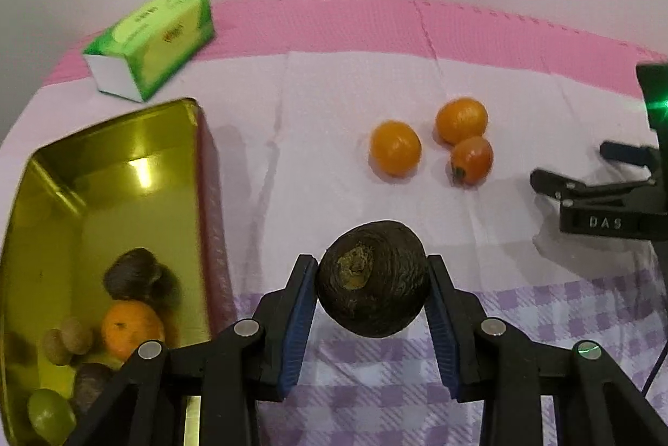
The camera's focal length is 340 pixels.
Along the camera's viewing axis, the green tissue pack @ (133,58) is 236 mm out.
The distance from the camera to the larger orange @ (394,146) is 216 mm.
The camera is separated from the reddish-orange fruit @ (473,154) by 218 mm.
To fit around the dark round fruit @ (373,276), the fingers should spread 36 mm.
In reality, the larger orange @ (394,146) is 32 mm wide.
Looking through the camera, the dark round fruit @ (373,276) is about 101 mm away.
